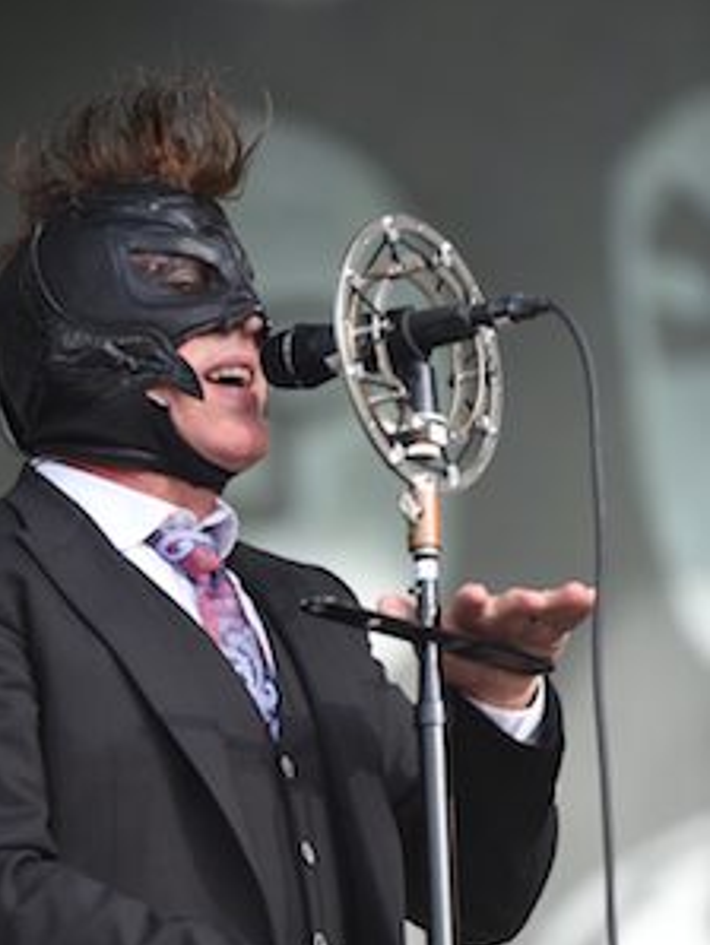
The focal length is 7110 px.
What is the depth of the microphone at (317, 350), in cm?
576.2
